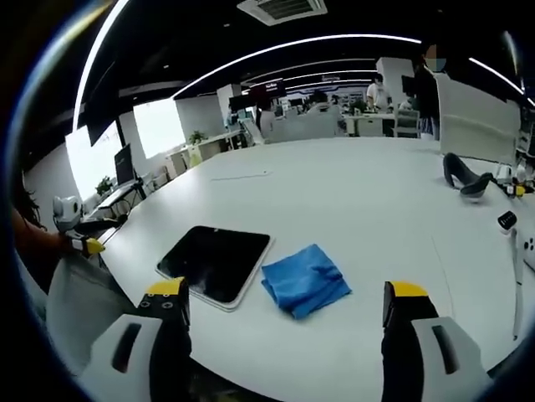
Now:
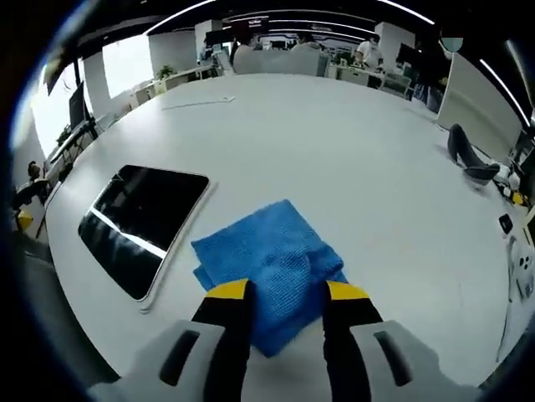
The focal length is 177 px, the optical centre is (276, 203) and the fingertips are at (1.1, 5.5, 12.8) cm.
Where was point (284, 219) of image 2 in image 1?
[313, 254]
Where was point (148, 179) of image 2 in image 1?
[220, 236]
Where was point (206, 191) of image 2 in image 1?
[269, 243]
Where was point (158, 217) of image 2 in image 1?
[236, 259]
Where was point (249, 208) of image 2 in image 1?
[296, 249]
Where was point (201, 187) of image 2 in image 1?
[264, 240]
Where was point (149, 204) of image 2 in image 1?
[226, 252]
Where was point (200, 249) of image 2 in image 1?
[265, 271]
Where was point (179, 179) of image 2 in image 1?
[247, 236]
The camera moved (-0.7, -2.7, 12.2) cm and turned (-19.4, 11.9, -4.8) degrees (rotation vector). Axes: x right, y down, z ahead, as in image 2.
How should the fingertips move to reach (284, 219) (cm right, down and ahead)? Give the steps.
In image 1: (313, 254)
Lens distortion: too large to triangulate
Depth by eye: about 13.4 cm
Right of the camera = (x - centre x) * depth / focal length = (284 - 276) * 13.4 / 177 = 0.6 cm
Down from the camera = (y - centre y) * depth / focal length = (219 - 203) * 13.4 / 177 = 1.2 cm
From the fingertips = (right, down, depth) - fingertips = (0.6, 1.2, 13.4) - (1.1, 5.5, 12.8) = (-0.5, -4.3, 0.6) cm
Between the fingers? no
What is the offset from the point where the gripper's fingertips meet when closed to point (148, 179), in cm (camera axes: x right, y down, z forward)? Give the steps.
In image 1: (220, 236)
Lens distortion: too large to triangulate
Depth by eye: about 20.2 cm
Right of the camera: about -18.4 cm
Down from the camera: about -3.5 cm
From the fingertips = (right, down, depth) - fingertips = (-18.4, -3.5, 20.2) - (1.1, 5.5, 12.8) = (-19.5, -9.0, 7.4) cm
Between the fingers? no
